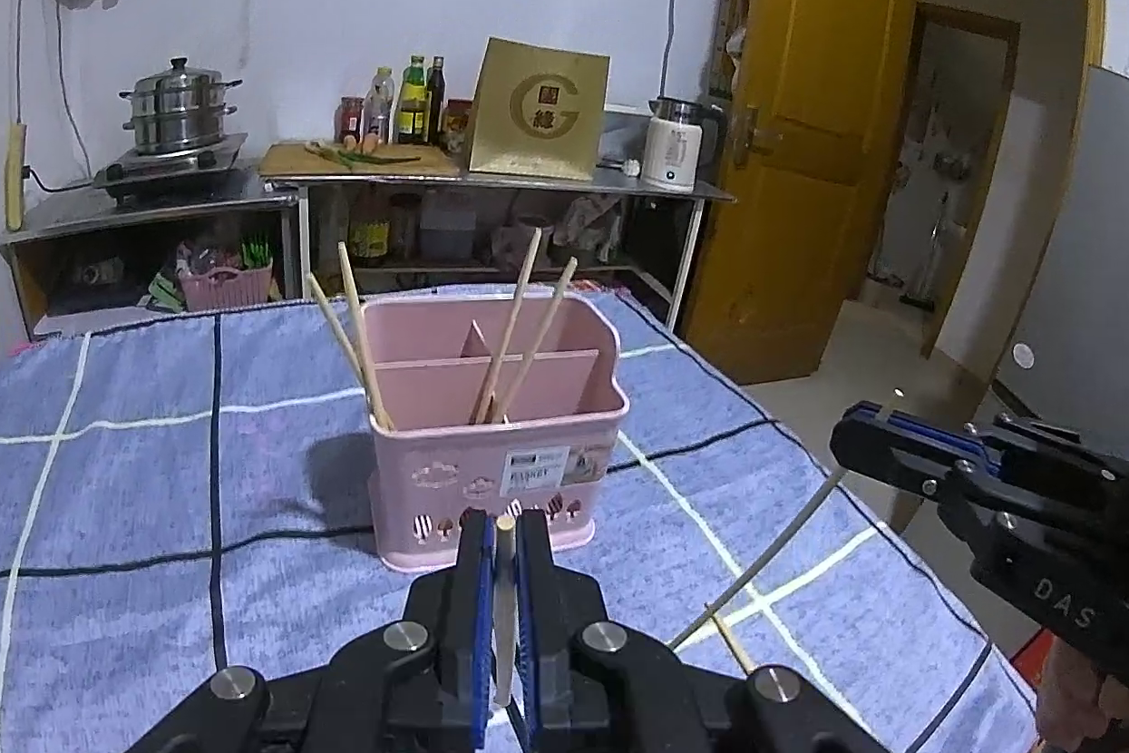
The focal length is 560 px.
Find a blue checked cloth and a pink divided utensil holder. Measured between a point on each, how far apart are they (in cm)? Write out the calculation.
Blue checked cloth: at (72, 596), depth ≈ 25.6 cm
Pink divided utensil holder: at (431, 347), depth ≈ 35.8 cm
Offset in the image plane ≈ 27.9 cm
Depth offset = 35.8 - 25.6 = 10.2 cm
Straight-line distance = sqrt(offset in the image plane^2 + depth offset^2) = sqrt(27.9^2 + 10.2^2) = 29.7 cm
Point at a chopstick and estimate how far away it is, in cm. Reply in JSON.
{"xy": [496, 363], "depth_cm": 32.2}
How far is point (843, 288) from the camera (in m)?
1.904
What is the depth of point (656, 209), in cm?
169.7
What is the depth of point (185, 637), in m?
0.258
